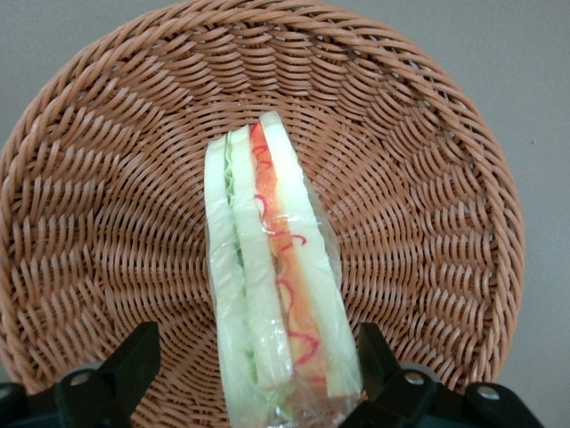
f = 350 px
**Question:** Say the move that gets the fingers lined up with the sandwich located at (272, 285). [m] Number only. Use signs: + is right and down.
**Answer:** +0.006, -0.032

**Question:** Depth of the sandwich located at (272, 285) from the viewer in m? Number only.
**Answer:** 0.131

